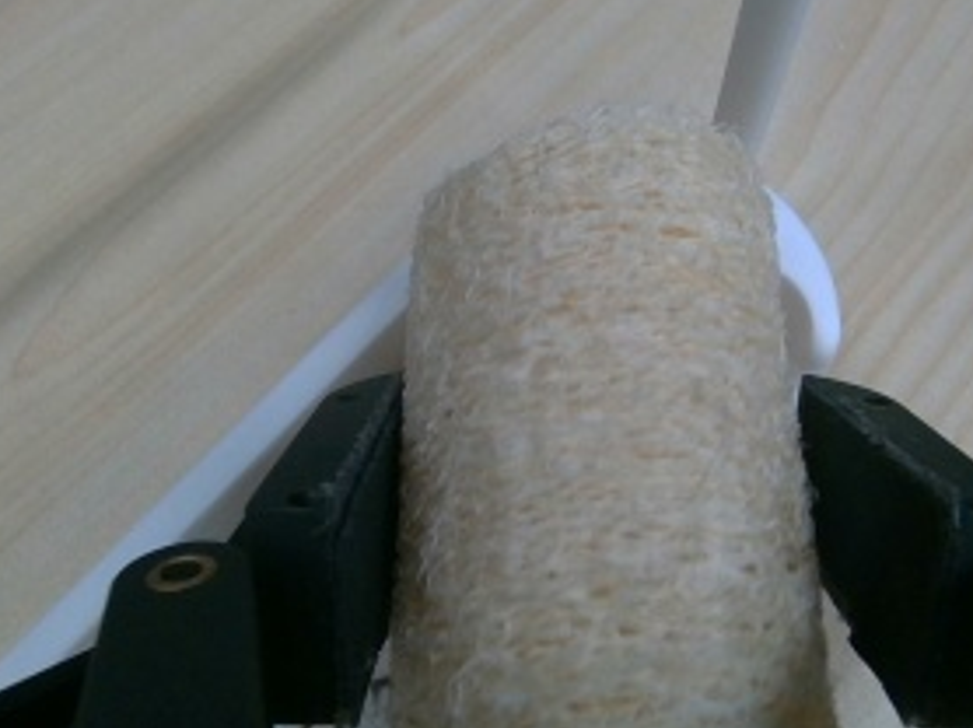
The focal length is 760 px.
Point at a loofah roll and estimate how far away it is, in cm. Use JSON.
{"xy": [610, 638], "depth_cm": 6.1}
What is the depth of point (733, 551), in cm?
6.6
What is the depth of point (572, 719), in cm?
5.9
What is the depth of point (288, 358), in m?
0.134
